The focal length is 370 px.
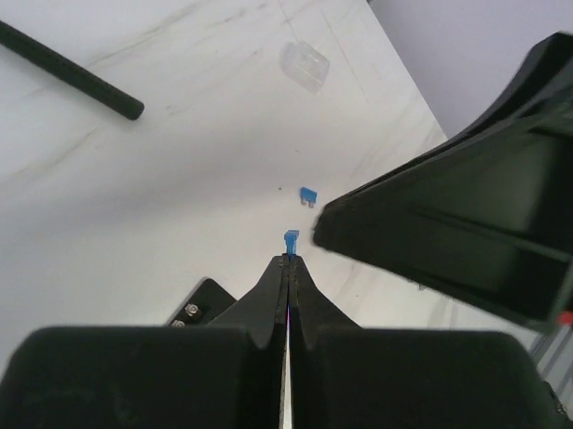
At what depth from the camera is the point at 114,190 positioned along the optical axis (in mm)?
278

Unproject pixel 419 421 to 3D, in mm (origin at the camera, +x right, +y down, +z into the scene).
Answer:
(11, 17, 29)

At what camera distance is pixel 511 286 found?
0.387 feet

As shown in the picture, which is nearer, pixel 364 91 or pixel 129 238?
pixel 129 238

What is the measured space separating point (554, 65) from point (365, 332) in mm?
155

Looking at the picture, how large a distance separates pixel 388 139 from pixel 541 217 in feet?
1.40

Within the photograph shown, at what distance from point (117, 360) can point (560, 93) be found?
127mm

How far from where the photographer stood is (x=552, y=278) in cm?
10.9

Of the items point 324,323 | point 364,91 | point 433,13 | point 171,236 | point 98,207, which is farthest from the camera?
point 433,13

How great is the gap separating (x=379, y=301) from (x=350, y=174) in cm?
15.4

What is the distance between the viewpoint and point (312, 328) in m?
0.08

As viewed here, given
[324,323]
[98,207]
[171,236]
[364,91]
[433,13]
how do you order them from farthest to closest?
[433,13]
[364,91]
[171,236]
[98,207]
[324,323]

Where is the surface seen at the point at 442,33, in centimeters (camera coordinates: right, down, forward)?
(27.6, -32.2, 64.2)

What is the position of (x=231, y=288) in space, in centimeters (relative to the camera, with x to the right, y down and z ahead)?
(-4.4, 6.0, 29.6)

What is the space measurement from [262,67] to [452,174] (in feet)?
1.20

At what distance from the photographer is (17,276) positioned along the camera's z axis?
8.79 inches

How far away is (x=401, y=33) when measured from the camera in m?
0.68

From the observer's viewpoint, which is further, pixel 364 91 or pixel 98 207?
pixel 364 91

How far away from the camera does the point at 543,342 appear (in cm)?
52.3

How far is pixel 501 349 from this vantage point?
33 mm

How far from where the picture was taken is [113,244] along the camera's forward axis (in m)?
0.26

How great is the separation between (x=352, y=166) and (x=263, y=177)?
13.8 cm

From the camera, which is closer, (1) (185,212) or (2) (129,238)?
(2) (129,238)
